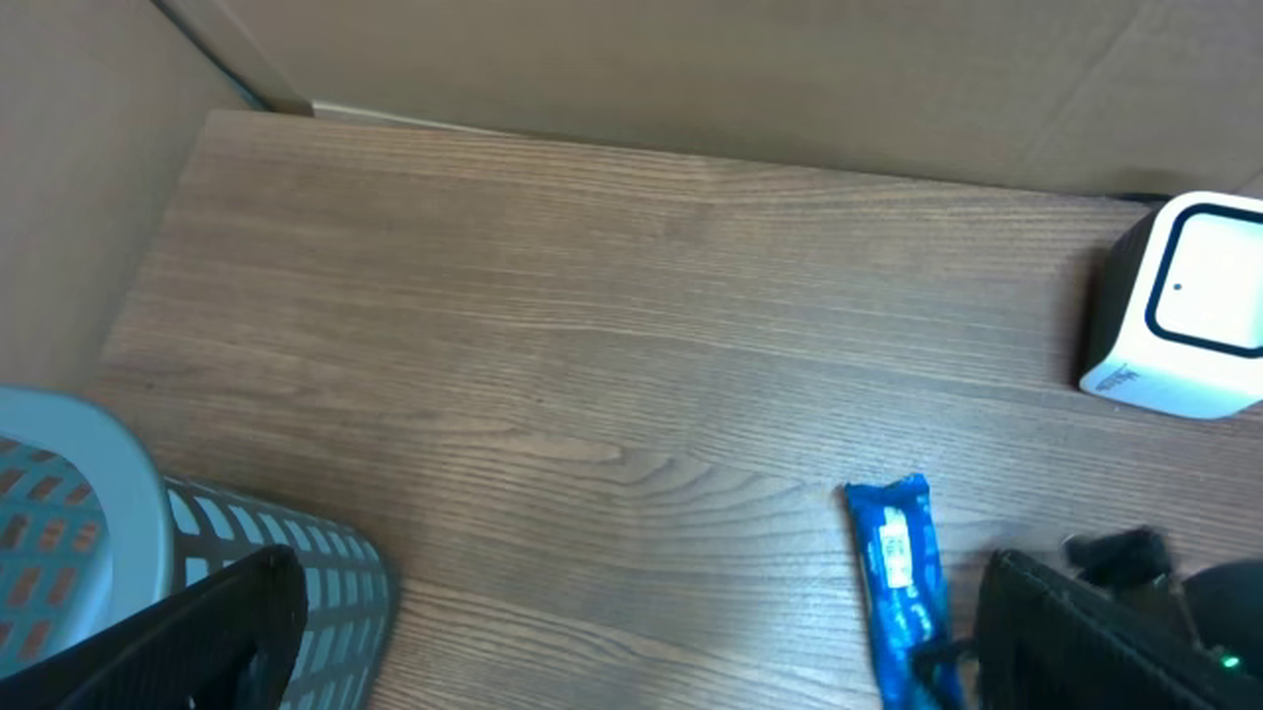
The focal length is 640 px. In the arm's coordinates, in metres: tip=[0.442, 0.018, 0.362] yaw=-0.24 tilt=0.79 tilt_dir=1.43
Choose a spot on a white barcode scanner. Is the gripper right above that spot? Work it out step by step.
White barcode scanner: pixel (1177, 312)
Going straight down, the gripper lands at: (682, 577)
Error right in the image ≈ 0.308 m
Error up in the image ≈ 0.155 m
Image right, in the arm's axes = (cos(yaw), sin(yaw)) = (cos(-0.24), sin(-0.24)) = (0.971, -0.238)
Image up, in the arm's axes = (-sin(yaw), cos(yaw)) = (0.238, 0.971)
Move = error right * image right + error up * image up = 0.308 * (0.971, -0.238) + 0.155 * (0.238, 0.971) = (0.336, 0.077) m
Target = tip + move = (0.442, 0.018) + (0.336, 0.077) = (0.778, 0.095) m
Length of the move = sqrt(0.336^2 + 0.077^2) = 0.345 m
Lined up (within 0.02 m)? 0.345 >= 0.02, so no
